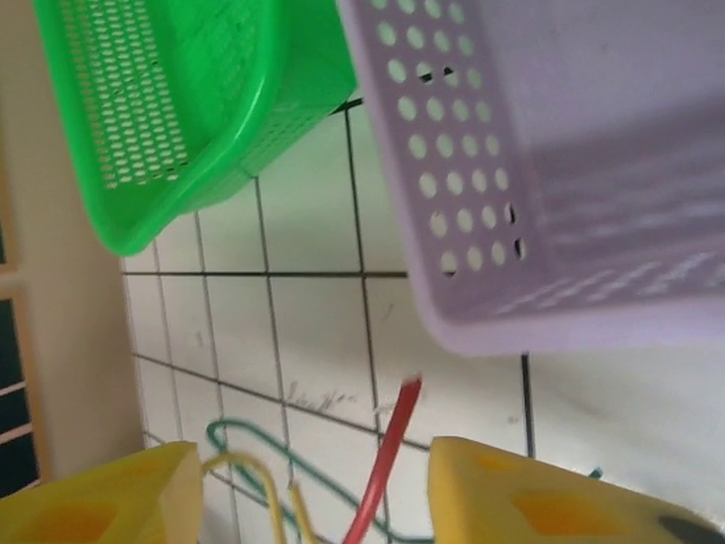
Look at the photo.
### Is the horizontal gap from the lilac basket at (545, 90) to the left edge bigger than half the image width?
Yes

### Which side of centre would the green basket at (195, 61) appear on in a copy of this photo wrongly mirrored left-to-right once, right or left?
Right

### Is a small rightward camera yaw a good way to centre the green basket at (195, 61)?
No

